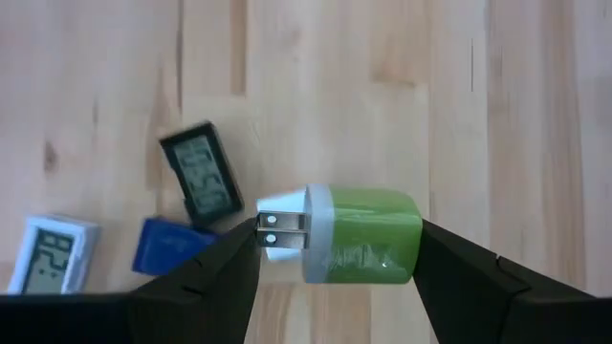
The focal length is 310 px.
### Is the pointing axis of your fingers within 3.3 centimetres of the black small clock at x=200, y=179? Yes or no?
no

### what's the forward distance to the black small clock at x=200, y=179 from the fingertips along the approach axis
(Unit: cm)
8.4

